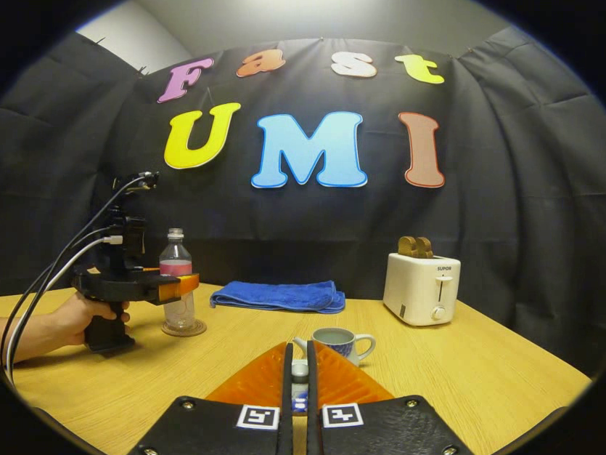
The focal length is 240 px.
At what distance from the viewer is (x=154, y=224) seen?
0.726 meters

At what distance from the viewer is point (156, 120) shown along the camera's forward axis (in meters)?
0.760

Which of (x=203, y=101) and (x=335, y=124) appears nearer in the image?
(x=335, y=124)

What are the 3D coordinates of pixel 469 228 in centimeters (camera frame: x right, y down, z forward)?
(54.9, -0.7, 62.2)

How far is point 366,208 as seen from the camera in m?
0.670

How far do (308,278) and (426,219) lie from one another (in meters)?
0.432

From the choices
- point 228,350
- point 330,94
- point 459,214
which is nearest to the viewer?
point 228,350

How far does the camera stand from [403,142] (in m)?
0.670

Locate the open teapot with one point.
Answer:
(335,341)

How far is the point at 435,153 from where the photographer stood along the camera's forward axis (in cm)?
65.8

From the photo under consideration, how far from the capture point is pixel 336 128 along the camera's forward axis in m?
0.696

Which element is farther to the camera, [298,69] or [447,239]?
[298,69]

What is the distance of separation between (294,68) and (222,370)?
3.636 feet

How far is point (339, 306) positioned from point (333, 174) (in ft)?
1.413

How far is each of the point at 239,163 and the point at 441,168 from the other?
67.4 centimetres

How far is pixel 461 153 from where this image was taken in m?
0.642

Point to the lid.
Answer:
(300, 371)

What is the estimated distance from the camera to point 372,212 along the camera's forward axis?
0.667m

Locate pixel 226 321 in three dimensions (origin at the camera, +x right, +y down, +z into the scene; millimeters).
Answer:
(-168, 230, 445)
